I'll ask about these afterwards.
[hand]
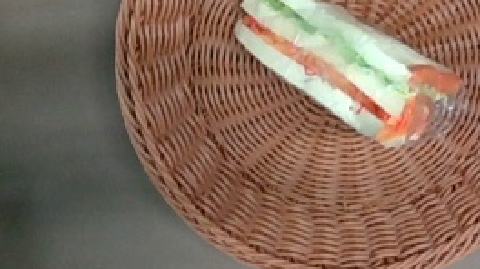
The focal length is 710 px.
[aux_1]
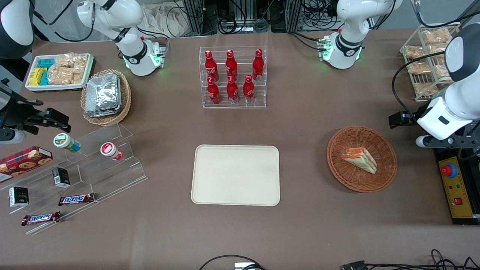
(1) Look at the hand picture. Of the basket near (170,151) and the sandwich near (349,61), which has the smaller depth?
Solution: The sandwich.
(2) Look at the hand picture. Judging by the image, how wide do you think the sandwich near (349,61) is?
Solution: 2.1 inches.
